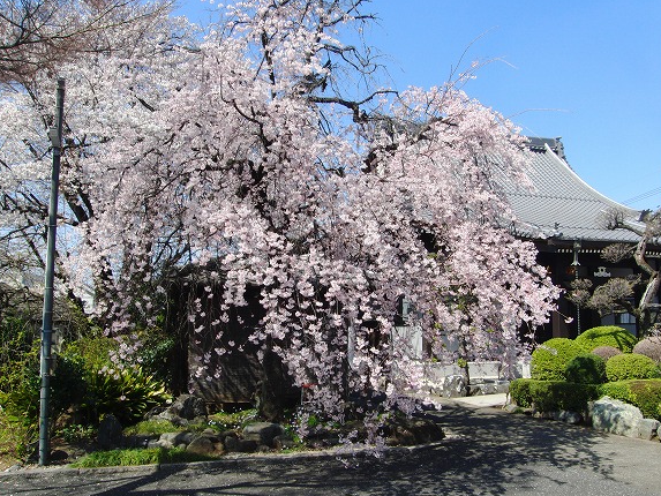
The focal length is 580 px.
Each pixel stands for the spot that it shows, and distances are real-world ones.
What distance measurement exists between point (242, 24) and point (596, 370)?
31.4 feet

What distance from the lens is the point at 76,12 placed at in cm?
934

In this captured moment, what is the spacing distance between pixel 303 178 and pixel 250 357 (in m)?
5.05

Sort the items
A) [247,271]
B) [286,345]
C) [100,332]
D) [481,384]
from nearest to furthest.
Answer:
[247,271] → [286,345] → [100,332] → [481,384]

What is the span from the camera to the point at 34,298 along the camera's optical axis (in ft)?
36.2

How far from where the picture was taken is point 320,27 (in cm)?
883

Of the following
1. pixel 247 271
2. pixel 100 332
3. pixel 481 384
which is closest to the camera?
pixel 247 271

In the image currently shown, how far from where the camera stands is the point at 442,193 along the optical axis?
320 inches

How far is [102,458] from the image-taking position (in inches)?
313

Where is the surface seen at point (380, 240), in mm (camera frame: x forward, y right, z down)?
(7151, 613, -93)

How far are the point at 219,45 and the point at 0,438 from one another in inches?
266

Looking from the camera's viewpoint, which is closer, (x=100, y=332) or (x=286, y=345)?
(x=286, y=345)

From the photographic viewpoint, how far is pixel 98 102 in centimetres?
1087

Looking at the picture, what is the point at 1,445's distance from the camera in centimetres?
898

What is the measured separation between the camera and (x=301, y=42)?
26.2ft

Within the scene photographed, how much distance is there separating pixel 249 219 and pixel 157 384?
5.19m

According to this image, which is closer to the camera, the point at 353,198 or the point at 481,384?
the point at 353,198

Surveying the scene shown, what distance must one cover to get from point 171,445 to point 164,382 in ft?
10.6

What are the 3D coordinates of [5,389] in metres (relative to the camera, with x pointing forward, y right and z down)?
(10.23, -5.67, 2.46)

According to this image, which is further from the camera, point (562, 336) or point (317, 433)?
point (562, 336)

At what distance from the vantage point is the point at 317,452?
8.40 meters

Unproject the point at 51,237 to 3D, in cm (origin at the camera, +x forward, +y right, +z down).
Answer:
(851, -406, -16)

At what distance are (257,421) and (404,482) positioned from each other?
304cm
